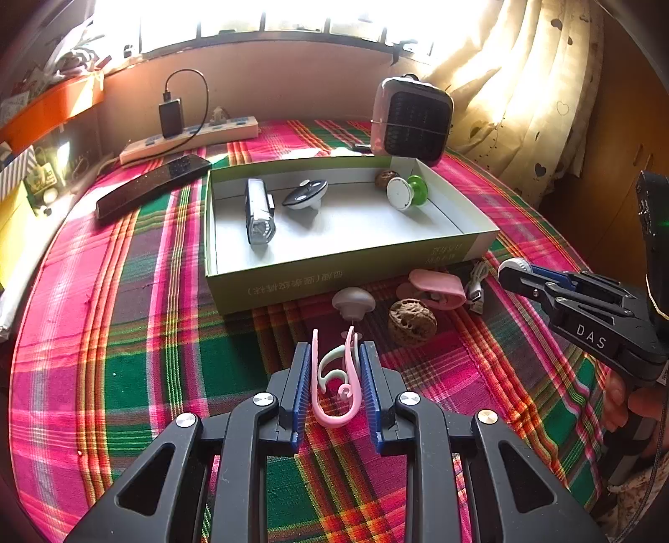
Please determine how far apart the spot at (134, 168) and the spot at (407, 347) are. (in cm)
~45.6 cm

Please determine how far apart the spot at (135, 200) and the spot at (546, 264) are. (in cm)
~50.0 cm

Please determine how far apart the spot at (366, 117) and the spot at (467, 398) are. (in cm)
~62.8 cm

